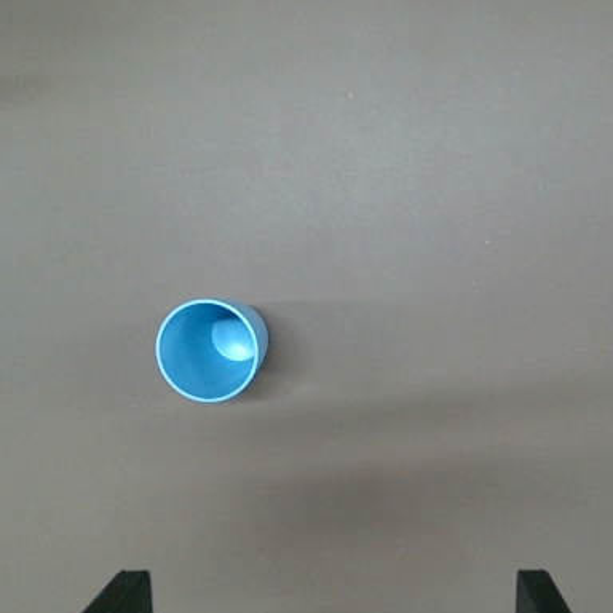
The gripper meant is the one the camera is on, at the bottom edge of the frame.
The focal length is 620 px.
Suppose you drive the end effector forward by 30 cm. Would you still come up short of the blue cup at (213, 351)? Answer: Yep
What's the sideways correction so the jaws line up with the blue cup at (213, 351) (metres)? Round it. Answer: Left by 0.14 m
